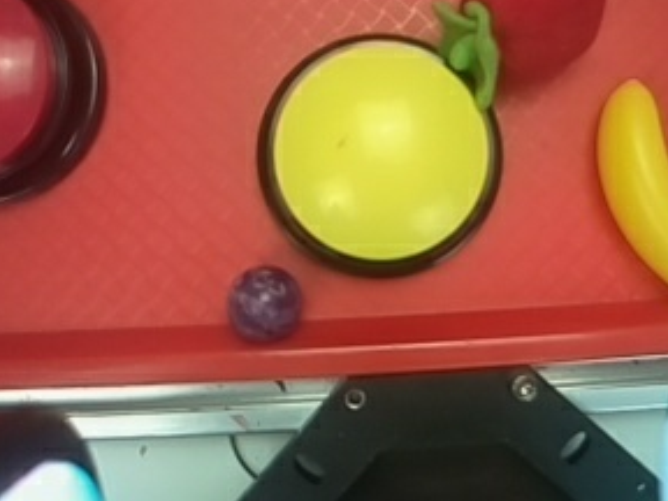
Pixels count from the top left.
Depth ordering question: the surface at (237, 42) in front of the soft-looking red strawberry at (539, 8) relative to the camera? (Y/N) N
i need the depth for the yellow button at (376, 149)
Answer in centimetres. roughly 24.8 cm
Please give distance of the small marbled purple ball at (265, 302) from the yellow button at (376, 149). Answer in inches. roughly 2.6 in
